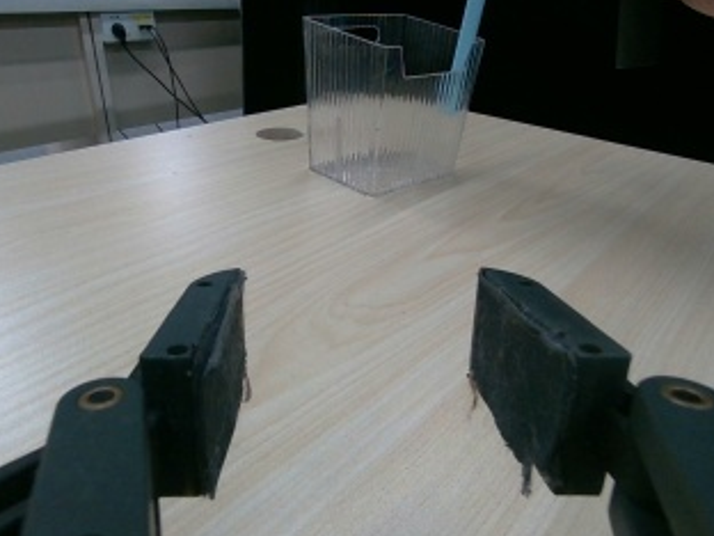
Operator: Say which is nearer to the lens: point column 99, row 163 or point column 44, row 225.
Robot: point column 44, row 225
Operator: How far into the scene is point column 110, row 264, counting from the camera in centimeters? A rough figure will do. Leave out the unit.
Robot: 27
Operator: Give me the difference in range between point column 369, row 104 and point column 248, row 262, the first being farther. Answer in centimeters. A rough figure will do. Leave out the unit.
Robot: 6
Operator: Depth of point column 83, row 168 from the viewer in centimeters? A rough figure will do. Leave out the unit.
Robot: 39
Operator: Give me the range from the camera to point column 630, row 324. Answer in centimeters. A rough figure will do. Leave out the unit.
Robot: 26
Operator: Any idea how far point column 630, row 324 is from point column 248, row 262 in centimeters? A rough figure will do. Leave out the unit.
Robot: 20
